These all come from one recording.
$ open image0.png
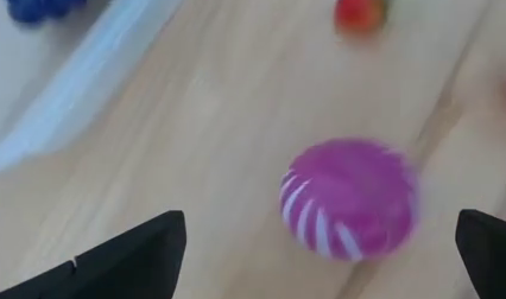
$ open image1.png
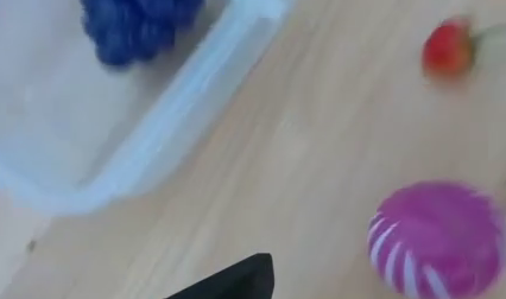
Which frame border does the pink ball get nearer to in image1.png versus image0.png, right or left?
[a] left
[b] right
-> [b] right
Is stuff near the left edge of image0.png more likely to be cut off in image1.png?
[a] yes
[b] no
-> [b] no
